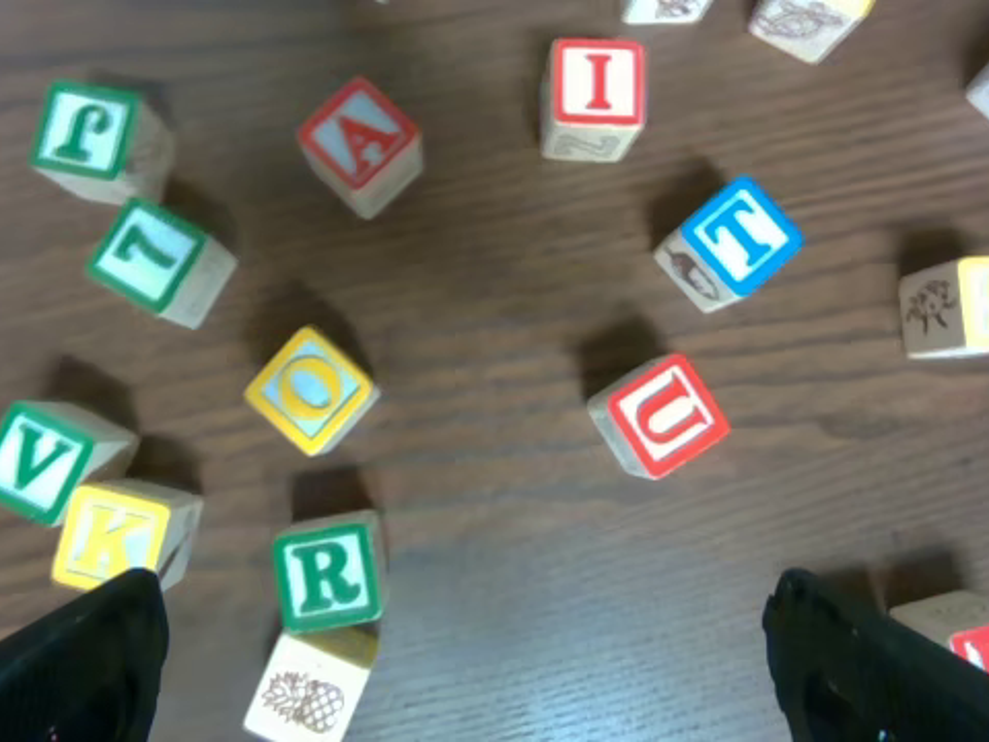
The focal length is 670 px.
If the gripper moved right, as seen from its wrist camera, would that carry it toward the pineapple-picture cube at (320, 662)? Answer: no
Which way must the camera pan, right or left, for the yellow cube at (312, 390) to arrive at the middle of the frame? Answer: left
